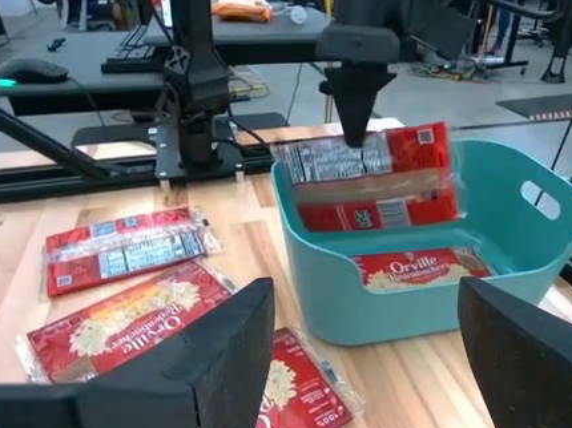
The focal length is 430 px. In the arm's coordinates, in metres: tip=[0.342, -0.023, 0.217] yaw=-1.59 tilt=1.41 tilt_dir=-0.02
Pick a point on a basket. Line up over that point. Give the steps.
Basket: at (440, 310)
Going straight down, the gripper lands: below the picture
Offset right in the picture ≈ 0.089 m
Offset up in the picture ≈ 0.198 m
Picture right, in the arm's axes = (cos(yaw), sin(yaw)) = (cos(-1.59), sin(-1.59)) = (-0.019, -1.000)
Picture up, in the arm's axes = (-sin(yaw), cos(yaw)) = (1.000, -0.019)
Move = offset right × picture right + offset up × picture up = 0.089 × (-0.019, -1.000) + 0.198 × (1.000, -0.019) = (0.196, -0.093) m
Goal = tip + move = (0.342, -0.023) + (0.196, -0.093) = (0.538, -0.116) m
Length of the move = √(0.196² + (-0.093)²) = 0.217 m
Lined up already (within 0.02 m)? 0.217 ≥ 0.02, so no
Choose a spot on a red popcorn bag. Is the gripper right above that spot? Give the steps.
Red popcorn bag: at (367, 177)
Going straight down, the gripper lands: below the picture
Offset right in the picture ≈ 0.028 m
Offset up in the picture ≈ 0.304 m
Picture right, in the arm's axes = (cos(yaw), sin(yaw)) = (cos(-1.59), sin(-1.59)) = (-0.019, -1.000)
Picture up, in the arm's axes = (-sin(yaw), cos(yaw)) = (1.000, -0.019)
Move = offset right × picture right + offset up × picture up = 0.028 × (-0.019, -1.000) + 0.304 × (1.000, -0.019) = (0.303, -0.034) m
Goal = tip + move = (0.342, -0.023) + (0.303, -0.034) = (0.645, -0.057) m
Length of the move = √(0.303² + (-0.034)²) = 0.305 m
Lined up (within 0.02 m)? 0.305 ≥ 0.02, so no
